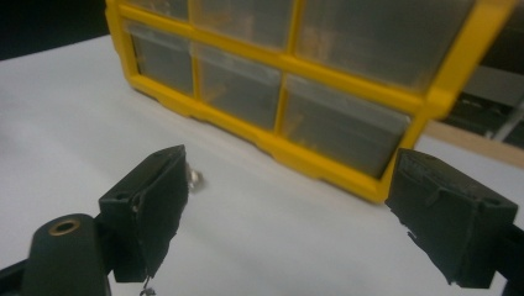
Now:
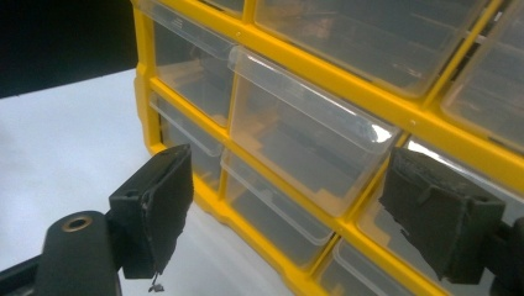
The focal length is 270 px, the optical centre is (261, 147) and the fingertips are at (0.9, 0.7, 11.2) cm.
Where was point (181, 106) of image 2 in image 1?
[149, 20]
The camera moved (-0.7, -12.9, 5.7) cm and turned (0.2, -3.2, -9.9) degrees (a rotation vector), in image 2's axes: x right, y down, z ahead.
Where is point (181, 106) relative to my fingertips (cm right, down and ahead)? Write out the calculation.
In image 1: (149, 20)
Lens distortion: small
Corrected for the turn = (149, 20) rotated by (-0.2, 3.2, 9.9) degrees = (189, 8)
Disparity in y = 8 − 106 = -98 px
Pixels from centre = 8 − 147 = -139 px
Depth = (focal length × move down − pixels from centre × move ahead) / disparity = (270 × (-12.9) − (-139) × 5.7) / (-98) = (-3483 − (-792.3)) / (-98) = -2690.7 / (-98) = 27.5 cm
Right of the camera = (x − centre x) × depth / focal length = (181 − 261) × 27.5 / 270 = -8.1 cm
Down from the camera = (y − centre y) × depth / focal length = (106 − 147) × 27.5 / 270 = -4.2 cm
From the fingertips = (right, down, depth) − fingertips = (-8.1, -4.2, 27.5) − (0.9, 0.7, 11.2) = (-9.0, -4.9, 16.3) cm
Would closing now pinch that exact spot? no
